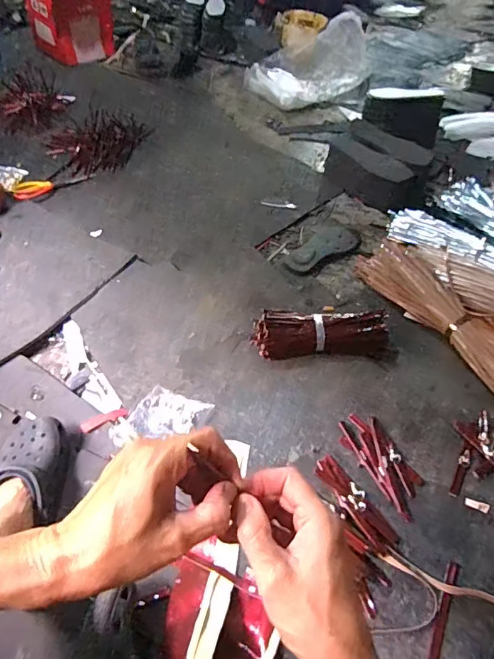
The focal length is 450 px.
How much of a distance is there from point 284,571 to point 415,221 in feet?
3.489

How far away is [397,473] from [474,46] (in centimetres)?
212.1

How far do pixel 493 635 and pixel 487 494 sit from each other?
189 millimetres

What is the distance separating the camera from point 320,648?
276 millimetres

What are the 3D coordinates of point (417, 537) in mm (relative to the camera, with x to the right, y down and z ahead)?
(249, 303, 655)

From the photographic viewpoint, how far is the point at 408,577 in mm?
621

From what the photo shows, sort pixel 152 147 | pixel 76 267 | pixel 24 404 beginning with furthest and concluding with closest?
pixel 152 147
pixel 76 267
pixel 24 404

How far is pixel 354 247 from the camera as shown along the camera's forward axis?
113.0 centimetres

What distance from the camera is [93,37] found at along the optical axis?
1769mm

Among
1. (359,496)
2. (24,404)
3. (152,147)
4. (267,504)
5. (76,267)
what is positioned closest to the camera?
(267,504)

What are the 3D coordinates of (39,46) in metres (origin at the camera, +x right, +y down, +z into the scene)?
(-0.798, -1.084, 1.751)

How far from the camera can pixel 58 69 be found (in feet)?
5.752

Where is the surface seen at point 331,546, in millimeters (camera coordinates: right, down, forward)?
(55, 143, 296)

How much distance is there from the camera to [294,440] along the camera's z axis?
2.470ft

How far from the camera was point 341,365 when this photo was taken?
2.782ft

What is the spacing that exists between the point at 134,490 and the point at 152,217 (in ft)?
3.213

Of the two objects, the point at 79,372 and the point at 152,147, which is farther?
the point at 152,147

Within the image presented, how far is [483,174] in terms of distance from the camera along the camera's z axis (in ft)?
4.352

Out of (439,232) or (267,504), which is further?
(439,232)

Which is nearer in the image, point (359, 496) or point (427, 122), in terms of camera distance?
point (359, 496)

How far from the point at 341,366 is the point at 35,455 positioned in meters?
0.542

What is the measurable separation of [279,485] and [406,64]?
213.4cm

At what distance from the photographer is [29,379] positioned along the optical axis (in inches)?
33.43
